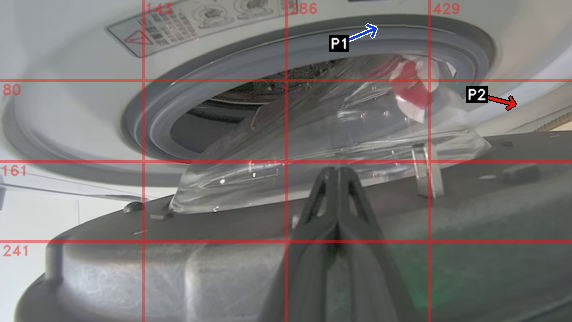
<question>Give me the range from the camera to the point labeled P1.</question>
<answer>about 142 mm</answer>
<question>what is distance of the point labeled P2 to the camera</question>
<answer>about 280 mm</answer>
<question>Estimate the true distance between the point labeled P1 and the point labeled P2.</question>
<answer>about 227 mm</answer>
